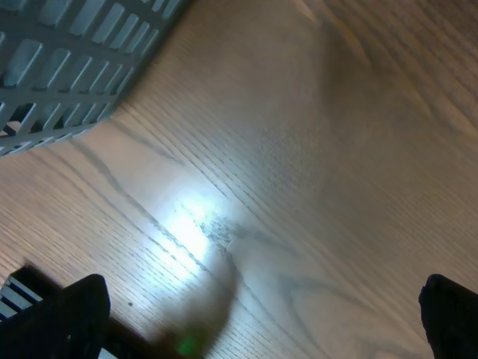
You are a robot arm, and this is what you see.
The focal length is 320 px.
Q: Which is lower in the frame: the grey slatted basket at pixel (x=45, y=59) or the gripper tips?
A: The gripper tips.
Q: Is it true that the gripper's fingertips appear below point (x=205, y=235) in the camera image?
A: Yes.
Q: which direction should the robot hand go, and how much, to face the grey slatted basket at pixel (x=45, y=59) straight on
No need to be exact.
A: Left 11 cm; up 6 cm.
